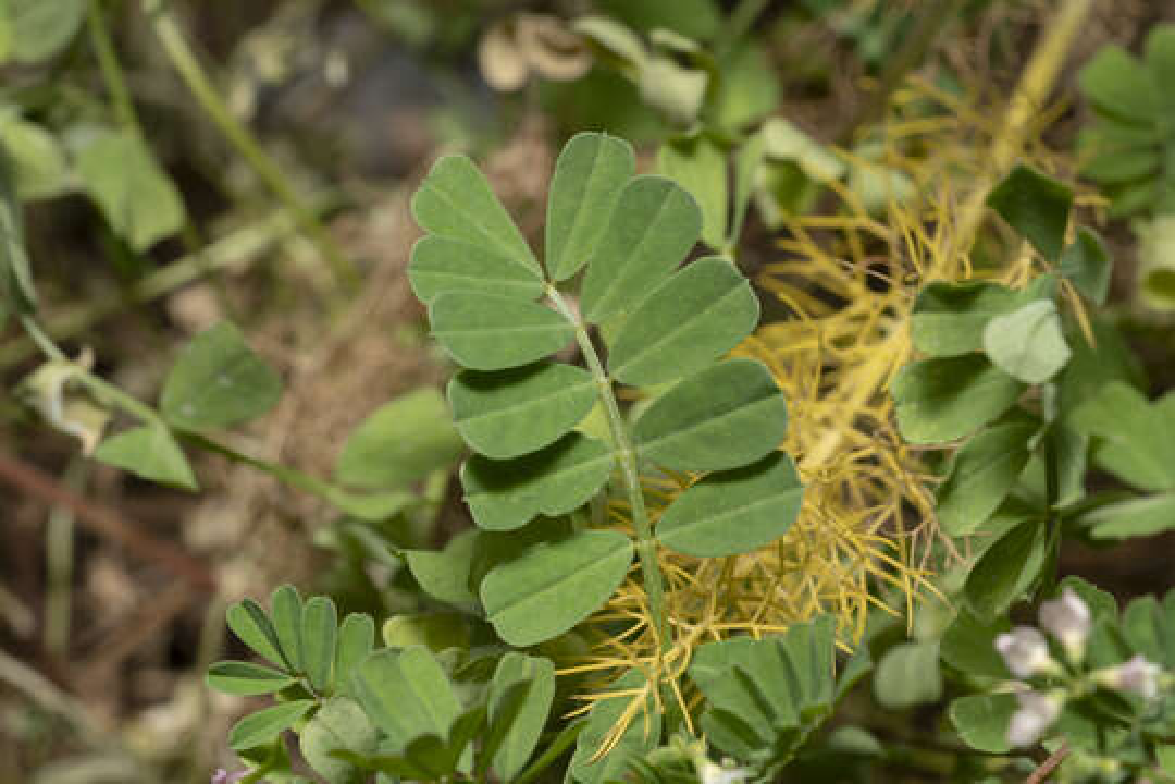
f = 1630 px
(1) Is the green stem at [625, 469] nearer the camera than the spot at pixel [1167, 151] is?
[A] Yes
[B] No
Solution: [A] Yes
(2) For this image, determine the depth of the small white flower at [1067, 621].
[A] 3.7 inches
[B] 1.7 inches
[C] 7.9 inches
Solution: [A] 3.7 inches
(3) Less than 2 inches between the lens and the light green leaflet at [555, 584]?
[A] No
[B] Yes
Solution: [A] No
